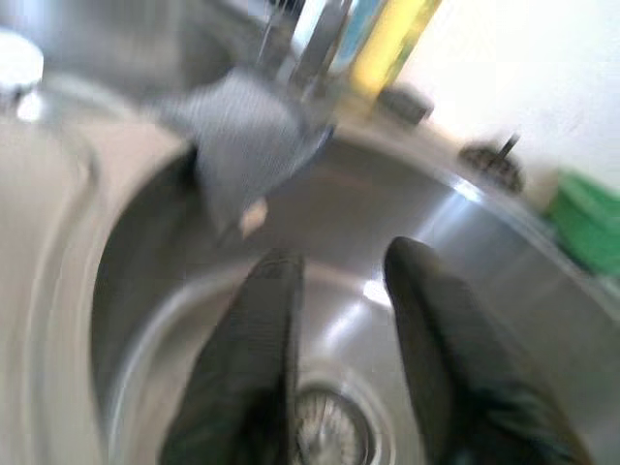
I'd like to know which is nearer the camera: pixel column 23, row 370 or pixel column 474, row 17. pixel column 23, row 370
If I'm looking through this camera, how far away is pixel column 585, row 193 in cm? 37.9 cm
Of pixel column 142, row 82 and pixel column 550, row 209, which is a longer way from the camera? pixel column 142, row 82
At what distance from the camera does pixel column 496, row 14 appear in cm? 36.8 cm
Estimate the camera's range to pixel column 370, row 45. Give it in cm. 38.3 cm
